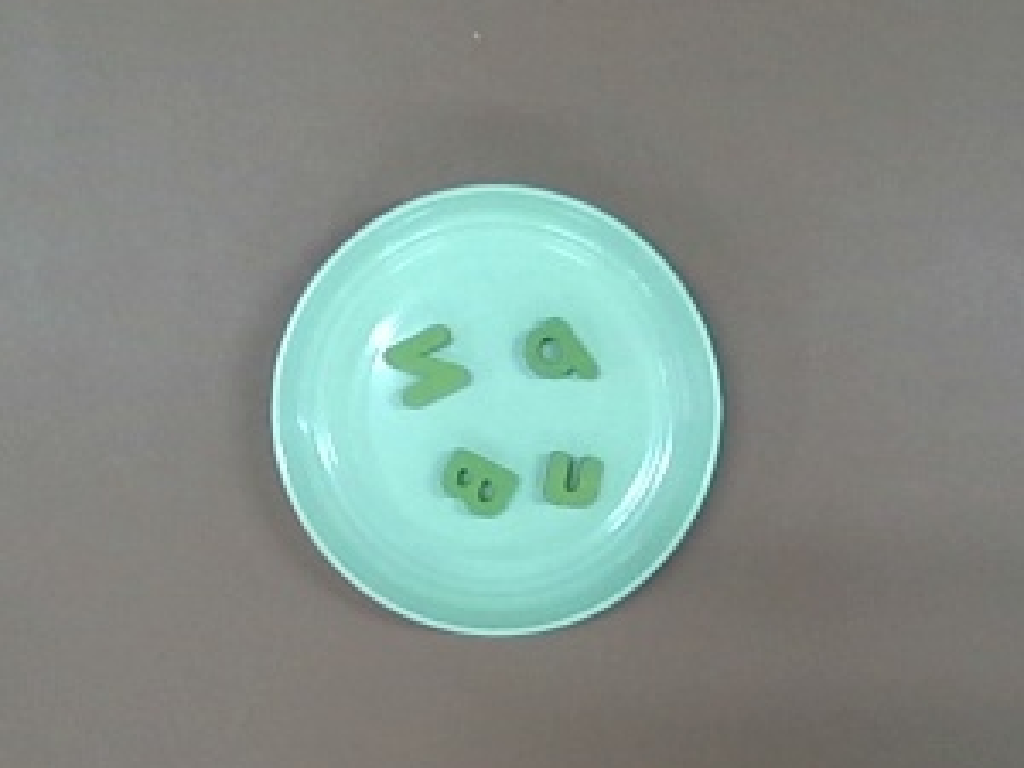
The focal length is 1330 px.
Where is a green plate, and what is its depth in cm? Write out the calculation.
Position in the image: (496, 380)
Endpoints: (496, 186), (496, 633)
Apparent size = 633 − 186 = 447 px
Real size ≈ 19.9 cm
Depth = focal length × real size ÷ apparent size = 1330 × 19.9 ÷ 447 = 59.2 cm
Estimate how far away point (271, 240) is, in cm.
59.5
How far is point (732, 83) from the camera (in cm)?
60.3
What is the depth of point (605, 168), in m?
0.603
